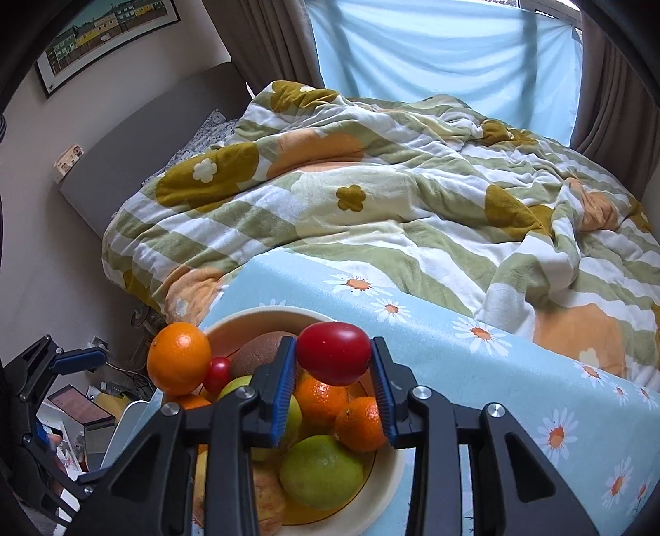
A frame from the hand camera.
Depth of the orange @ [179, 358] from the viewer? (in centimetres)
14.7 centimeters
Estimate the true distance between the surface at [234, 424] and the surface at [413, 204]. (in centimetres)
53.1 centimeters
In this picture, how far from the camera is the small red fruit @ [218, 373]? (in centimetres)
18.1 centimeters
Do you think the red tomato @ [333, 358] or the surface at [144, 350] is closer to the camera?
The red tomato @ [333, 358]
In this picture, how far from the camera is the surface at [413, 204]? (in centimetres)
50.6 centimeters
